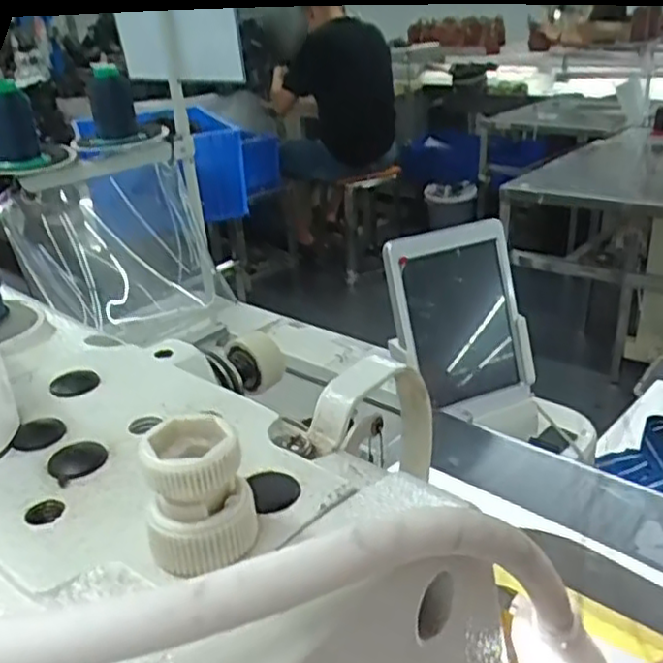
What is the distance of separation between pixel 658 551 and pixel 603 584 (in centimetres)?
5.3

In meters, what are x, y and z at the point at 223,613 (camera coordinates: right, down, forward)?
(-0.015, 0.040, 0.097)

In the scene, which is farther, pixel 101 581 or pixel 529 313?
pixel 529 313

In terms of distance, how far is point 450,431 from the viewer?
23.64 inches

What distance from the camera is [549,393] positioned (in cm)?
220.4

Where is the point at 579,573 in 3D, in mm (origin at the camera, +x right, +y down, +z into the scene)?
(161, 158, 450)

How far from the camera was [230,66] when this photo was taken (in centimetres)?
93.0

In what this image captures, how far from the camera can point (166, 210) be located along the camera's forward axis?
1.000 metres

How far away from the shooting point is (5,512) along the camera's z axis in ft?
0.454

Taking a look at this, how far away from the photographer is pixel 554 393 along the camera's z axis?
2.161 m

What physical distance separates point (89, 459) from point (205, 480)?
0.050m

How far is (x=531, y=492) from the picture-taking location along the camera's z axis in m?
0.523

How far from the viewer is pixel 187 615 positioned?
0.095m

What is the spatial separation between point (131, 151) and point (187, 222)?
15.1 centimetres

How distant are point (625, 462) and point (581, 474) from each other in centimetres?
48.3

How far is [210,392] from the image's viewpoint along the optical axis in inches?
6.93

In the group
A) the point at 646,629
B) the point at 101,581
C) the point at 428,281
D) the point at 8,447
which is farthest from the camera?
the point at 428,281

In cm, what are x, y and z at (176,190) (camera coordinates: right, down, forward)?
(-22.4, -20.4, 100.0)

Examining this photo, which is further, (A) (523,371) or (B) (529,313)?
(B) (529,313)

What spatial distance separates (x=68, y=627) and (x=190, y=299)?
863 millimetres

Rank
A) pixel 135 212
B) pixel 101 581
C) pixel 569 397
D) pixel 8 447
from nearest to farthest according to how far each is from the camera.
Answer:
pixel 101 581
pixel 8 447
pixel 135 212
pixel 569 397

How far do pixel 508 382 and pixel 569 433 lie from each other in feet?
0.296
